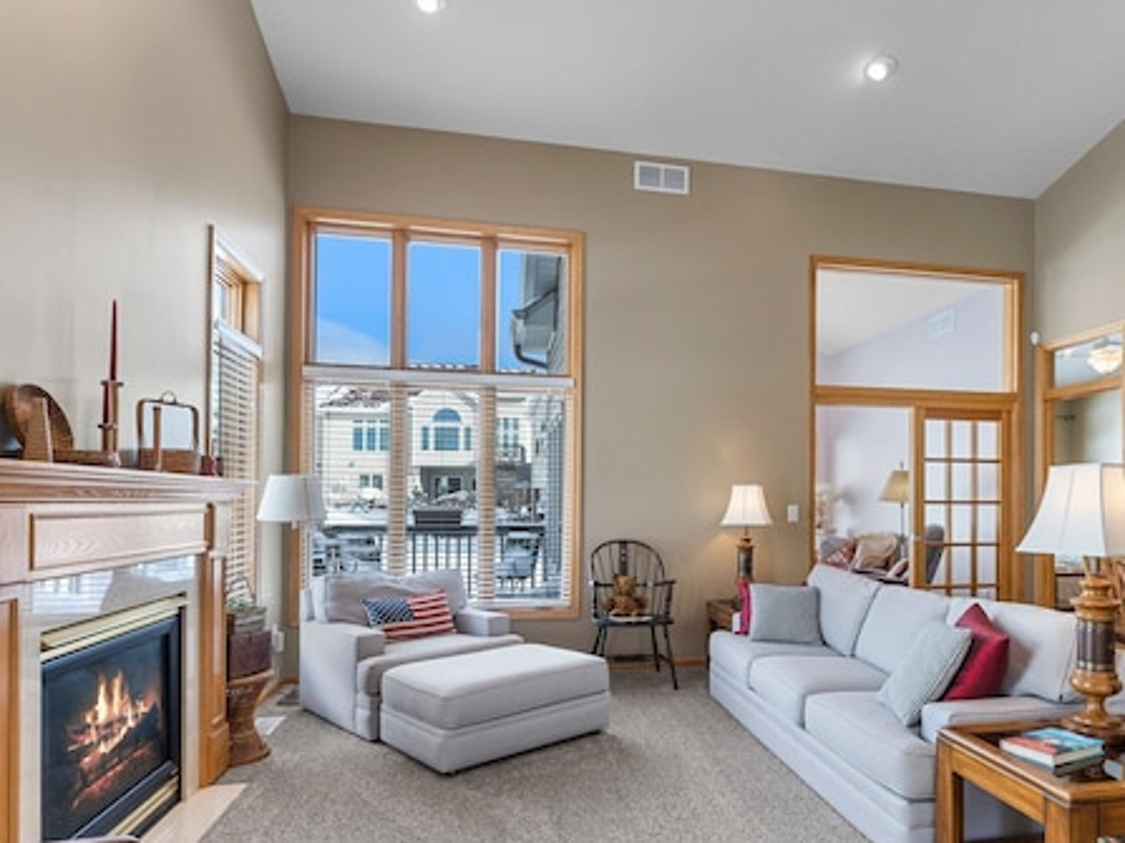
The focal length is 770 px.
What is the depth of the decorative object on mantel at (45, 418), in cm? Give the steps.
Edges: (20, 384), (56, 461)
Actual size: about 24.9 cm
Apparent size = sqrt((56 - 20)^2 + (461 - 384)^2) = 85 px
Distance = focal length * actual size / apparent size = 770 * 24.9 / 85 = 225.6 cm
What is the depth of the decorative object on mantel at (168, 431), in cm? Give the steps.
Edges: (169, 397), (169, 472)
Actual size: about 29.5 cm
Apparent size = 472 - 397 = 75 px
Distance = focal length * actual size / apparent size = 770 * 29.5 / 75 = 302.9 cm
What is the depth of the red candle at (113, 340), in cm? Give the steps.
Edges: (115, 299), (112, 381)
Actual size: about 28.7 cm
Apparent size = sqrt((115 - 112)^2 + (381 - 299)^2) = 82 px
Distance = focal length * actual size / apparent size = 770 * 28.7 / 82 = 269.5 cm
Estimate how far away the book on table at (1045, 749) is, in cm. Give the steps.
Edges: (1006, 737), (1099, 764)
Actual size: about 27.0 cm
Apparent size = sqrt((1099 - 1006)^2 + (764 - 737)^2) = 97 px
Distance = focal length * actual size / apparent size = 770 * 27.0 / 97 = 214.3 cm
